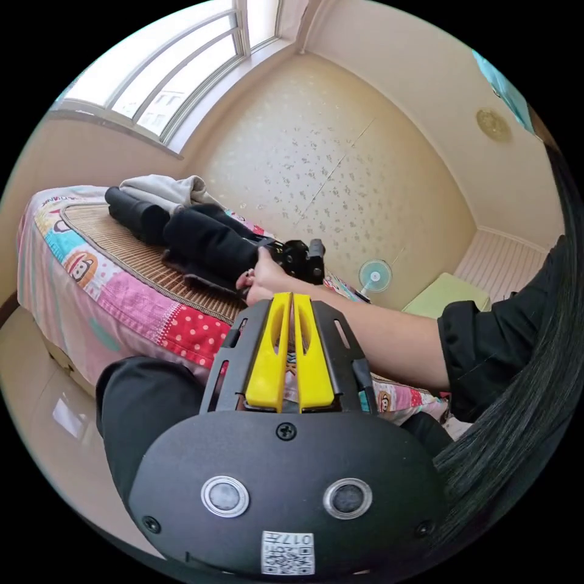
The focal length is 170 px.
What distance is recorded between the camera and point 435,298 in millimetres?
2263

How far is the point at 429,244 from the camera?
7.030 feet

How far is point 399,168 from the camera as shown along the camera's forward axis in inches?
63.72

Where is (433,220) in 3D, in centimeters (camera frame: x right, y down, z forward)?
(210.5, -119.8, 196.8)

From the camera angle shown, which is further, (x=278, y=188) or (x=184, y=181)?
(x=278, y=188)

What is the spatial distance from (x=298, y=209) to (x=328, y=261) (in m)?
0.699

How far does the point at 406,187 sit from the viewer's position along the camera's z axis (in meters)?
1.737

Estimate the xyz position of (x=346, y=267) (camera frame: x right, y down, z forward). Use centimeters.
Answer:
(63.7, -38.9, 210.2)

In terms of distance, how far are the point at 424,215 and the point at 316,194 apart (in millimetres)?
1675

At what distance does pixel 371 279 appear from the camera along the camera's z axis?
1891 mm

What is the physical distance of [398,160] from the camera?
156.7 cm

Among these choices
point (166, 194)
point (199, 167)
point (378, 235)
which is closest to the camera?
point (166, 194)

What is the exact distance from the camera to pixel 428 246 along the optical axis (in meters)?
2.157

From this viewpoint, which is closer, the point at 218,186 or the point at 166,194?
the point at 166,194

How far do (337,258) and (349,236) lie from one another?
30.4 cm

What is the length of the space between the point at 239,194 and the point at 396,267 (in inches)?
89.31

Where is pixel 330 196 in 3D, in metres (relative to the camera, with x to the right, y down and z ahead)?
(0.386, -1.139, 1.707)

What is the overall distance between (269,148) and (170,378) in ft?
6.719

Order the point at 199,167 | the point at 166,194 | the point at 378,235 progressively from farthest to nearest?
the point at 378,235 → the point at 199,167 → the point at 166,194

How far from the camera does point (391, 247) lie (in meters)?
2.087

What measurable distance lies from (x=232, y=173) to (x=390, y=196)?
191.1cm

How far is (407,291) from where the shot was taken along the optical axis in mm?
2494

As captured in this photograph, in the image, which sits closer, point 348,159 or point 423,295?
point 348,159
